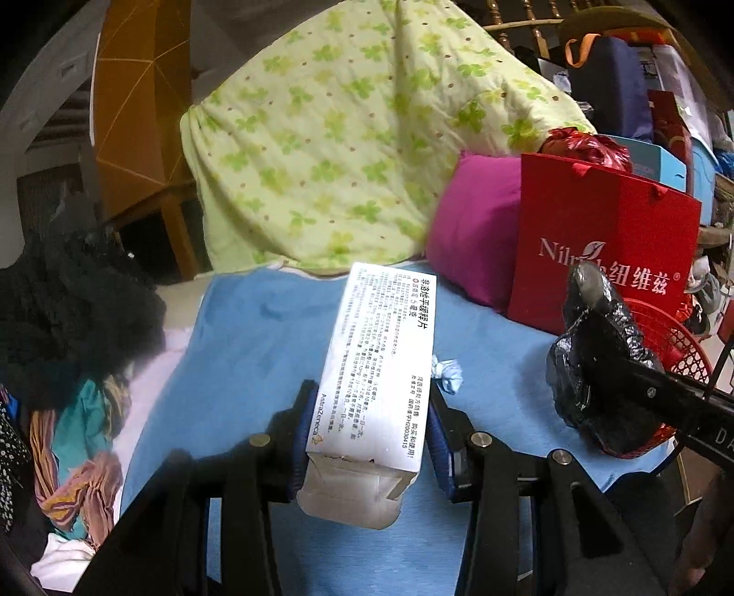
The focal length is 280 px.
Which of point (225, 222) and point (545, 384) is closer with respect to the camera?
point (545, 384)

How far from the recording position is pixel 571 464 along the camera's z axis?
58mm

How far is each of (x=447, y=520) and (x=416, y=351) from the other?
24.7cm

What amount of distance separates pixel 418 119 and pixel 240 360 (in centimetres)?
89.5

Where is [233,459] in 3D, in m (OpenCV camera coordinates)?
(-0.038, 0.042, 0.067)

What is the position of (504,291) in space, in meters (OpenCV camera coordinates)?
(0.290, -0.048, 0.540)

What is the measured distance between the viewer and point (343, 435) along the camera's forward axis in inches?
3.57

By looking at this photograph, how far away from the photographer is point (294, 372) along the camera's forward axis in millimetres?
501

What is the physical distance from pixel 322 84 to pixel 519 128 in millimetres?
764

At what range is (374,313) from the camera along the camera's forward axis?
12.6cm

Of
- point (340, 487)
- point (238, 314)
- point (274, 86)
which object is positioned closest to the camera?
point (340, 487)

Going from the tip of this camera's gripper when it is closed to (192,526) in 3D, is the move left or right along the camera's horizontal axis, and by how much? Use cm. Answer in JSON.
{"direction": "left", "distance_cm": 4.5}

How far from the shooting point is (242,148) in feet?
2.93

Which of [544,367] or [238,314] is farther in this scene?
[238,314]

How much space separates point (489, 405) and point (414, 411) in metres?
0.32

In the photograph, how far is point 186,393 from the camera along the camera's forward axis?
0.47 metres

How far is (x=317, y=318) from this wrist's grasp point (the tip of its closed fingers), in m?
0.54

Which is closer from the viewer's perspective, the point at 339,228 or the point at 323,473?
the point at 323,473

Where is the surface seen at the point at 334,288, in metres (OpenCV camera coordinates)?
(-0.089, -0.073, 0.781)

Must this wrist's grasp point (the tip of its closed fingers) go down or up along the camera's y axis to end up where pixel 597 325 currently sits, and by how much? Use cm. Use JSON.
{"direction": "up", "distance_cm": 2.9}

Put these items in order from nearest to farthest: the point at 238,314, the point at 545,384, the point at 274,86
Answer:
the point at 545,384, the point at 238,314, the point at 274,86

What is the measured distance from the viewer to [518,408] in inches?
13.54

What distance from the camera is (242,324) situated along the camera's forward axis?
0.67 m

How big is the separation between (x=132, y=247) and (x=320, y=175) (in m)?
0.84

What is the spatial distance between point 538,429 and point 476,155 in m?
0.75

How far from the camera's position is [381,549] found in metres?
0.21

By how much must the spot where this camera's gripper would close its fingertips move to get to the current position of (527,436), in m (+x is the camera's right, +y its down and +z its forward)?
(0.212, 0.125, 0.170)
